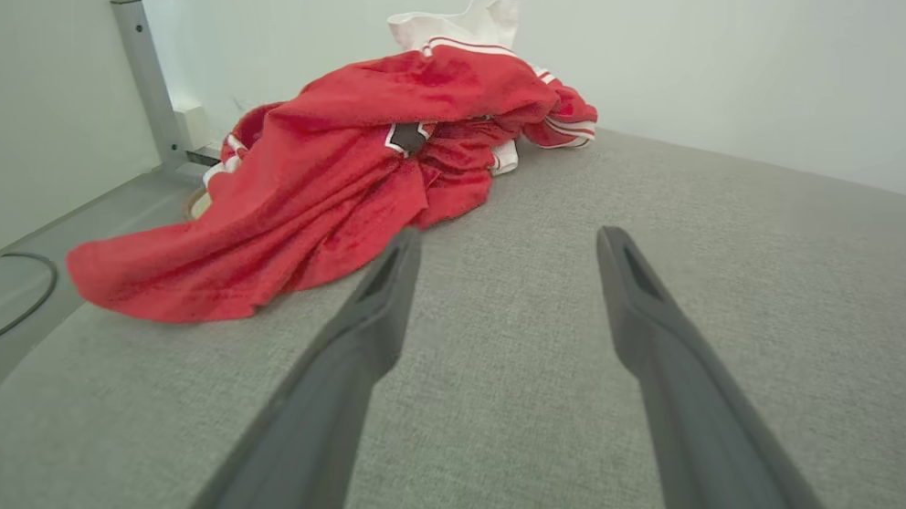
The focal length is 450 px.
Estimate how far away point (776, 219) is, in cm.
34.5
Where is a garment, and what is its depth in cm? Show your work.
Location: (358, 161)
Endpoints: (100, 305), (525, 63)
Size in pixels = sqrt((525 - 100)^2 + (305 - 63)^2) = 489 px
Real size: about 29.8 cm
Distance = focal length * real size / size in pixels = 450 * 29.8 / 489 = 27.4 cm
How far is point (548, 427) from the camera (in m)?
0.201
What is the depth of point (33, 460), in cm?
17.8
